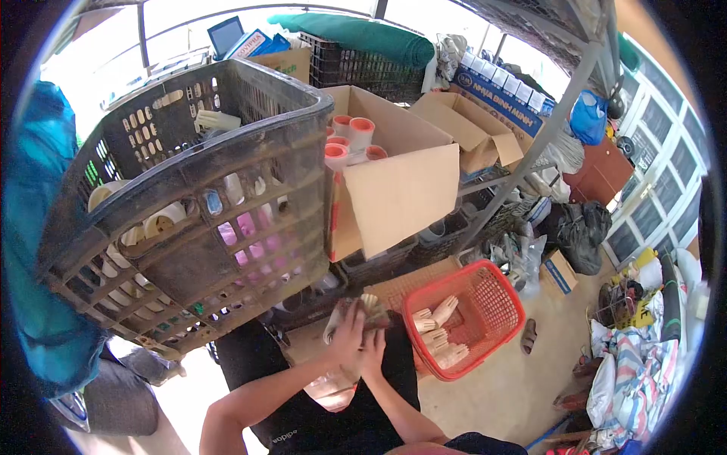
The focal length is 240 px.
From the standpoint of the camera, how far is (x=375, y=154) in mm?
482

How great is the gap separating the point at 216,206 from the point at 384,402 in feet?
1.636

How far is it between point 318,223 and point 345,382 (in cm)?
92.3

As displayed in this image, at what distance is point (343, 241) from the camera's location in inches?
14.40

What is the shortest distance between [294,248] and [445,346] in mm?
696

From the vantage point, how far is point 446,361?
0.649 meters

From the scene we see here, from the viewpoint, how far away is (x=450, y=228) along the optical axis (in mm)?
1100

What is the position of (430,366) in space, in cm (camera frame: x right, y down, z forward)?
(20.0, 39.3, 56.3)

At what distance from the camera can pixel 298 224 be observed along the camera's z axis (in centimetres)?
26.0

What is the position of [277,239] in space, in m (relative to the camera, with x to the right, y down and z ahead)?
(-0.092, 0.012, 0.251)

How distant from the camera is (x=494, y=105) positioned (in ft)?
2.124

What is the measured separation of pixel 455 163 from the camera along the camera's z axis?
1.186 feet

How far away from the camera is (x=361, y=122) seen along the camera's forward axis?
0.466 meters

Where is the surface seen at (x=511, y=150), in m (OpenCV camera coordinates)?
(0.407, -0.210, 0.509)

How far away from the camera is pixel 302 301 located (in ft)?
2.763
